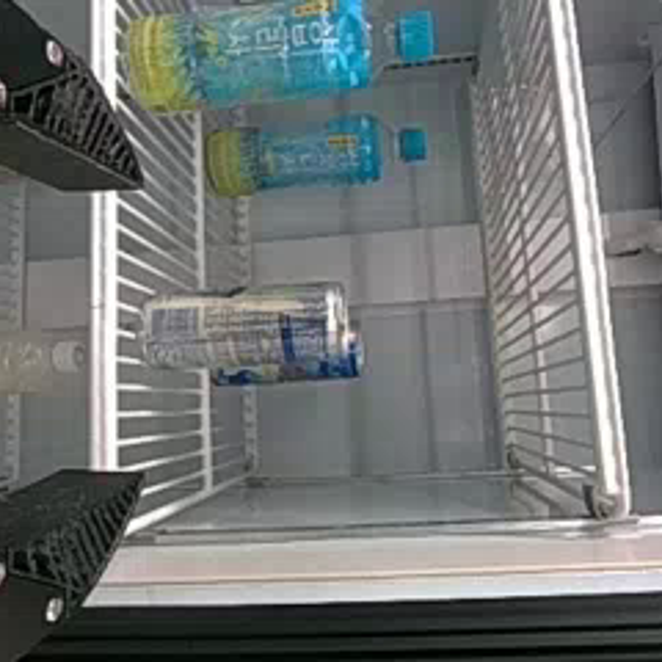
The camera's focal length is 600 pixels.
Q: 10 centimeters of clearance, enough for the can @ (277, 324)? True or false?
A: True
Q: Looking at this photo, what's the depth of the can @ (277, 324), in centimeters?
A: 38.8 centimeters
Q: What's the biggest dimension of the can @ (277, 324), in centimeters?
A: 13.4 centimeters
